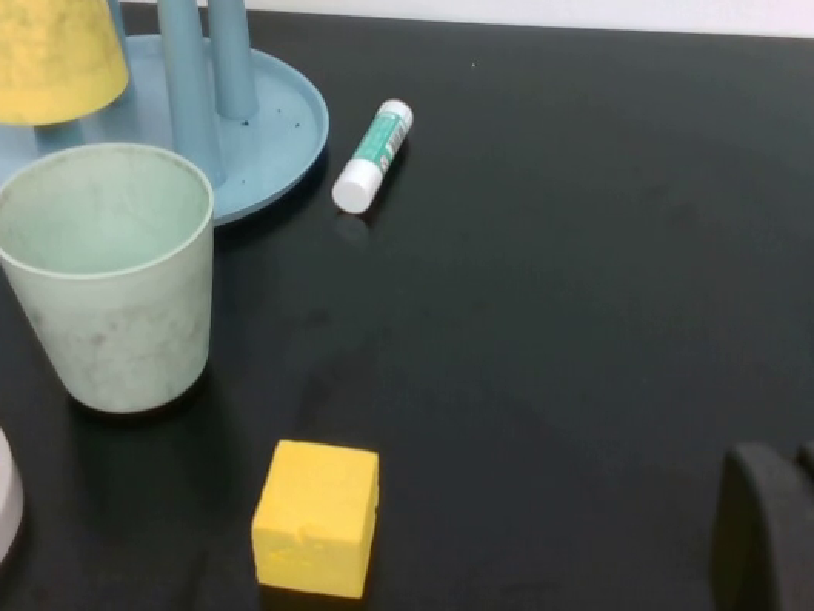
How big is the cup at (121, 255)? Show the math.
Physical size: about 9.9 cm
Opposite edges: (67, 149), (188, 387)
Apparent size = sqrt((188 - 67)^2 + (387 - 149)^2) = 267 px
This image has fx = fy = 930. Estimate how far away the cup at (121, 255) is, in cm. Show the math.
Depth = focal length * physical size / apparent size = 930 * 9.9 / 267 = 34.5 cm
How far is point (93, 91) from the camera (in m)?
0.404
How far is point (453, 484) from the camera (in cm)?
33.5
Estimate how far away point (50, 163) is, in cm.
33.8
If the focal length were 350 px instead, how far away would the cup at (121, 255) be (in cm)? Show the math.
Depth = focal length * physical size / apparent size = 350 * 9.9 / 267 = 13.0 cm
